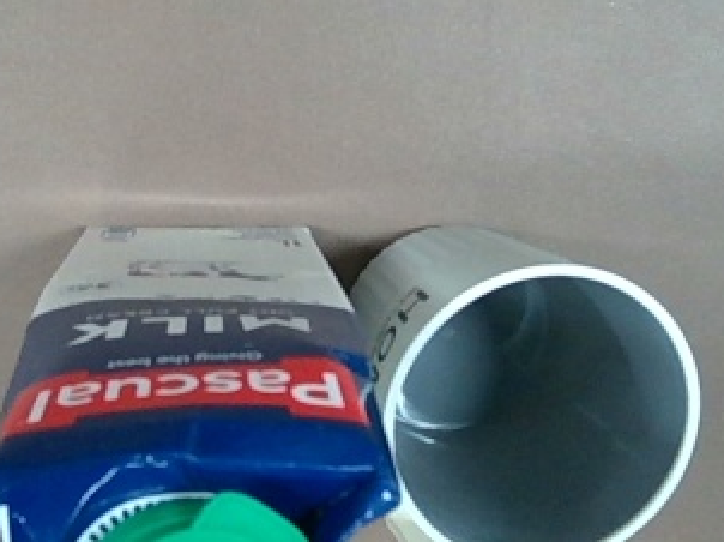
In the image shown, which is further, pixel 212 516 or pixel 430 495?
pixel 430 495

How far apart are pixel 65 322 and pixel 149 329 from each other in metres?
0.019

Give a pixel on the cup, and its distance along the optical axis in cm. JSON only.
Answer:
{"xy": [540, 418], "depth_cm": 30.9}

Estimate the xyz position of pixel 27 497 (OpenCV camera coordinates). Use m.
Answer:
(-0.047, 0.032, 0.124)

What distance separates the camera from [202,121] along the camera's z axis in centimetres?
30.5

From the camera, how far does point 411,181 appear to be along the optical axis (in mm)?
320

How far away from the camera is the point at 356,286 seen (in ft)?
1.026

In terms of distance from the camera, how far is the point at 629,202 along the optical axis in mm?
334

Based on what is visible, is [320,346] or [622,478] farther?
[622,478]

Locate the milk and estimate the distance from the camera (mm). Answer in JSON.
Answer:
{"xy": [185, 418], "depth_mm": 137}

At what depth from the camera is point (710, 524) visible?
0.362 metres

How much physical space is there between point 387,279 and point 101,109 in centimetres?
10.8

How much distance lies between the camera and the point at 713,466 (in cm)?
35.8

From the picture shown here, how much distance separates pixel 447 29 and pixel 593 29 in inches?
1.93

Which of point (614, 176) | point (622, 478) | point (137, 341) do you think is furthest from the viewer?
point (614, 176)

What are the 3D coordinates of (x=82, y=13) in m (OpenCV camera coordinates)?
(-0.090, -0.083, 0.293)

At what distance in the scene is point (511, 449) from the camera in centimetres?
30.7

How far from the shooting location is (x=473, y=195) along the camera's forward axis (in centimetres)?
32.5

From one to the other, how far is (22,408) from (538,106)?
226 mm
